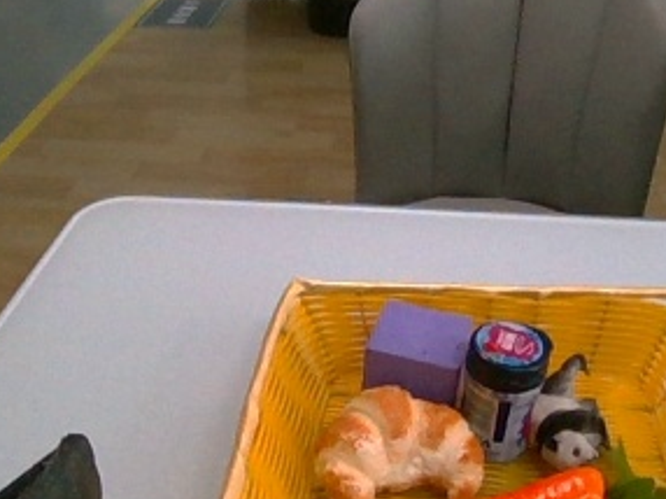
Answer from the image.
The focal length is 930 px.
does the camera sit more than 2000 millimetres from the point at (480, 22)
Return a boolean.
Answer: False
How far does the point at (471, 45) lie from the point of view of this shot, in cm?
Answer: About 122.6 centimetres
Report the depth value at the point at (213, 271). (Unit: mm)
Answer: About 800 millimetres
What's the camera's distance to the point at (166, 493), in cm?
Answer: About 56.8 centimetres
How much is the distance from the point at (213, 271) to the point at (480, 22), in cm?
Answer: About 59.5 centimetres
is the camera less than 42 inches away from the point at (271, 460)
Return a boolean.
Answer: True
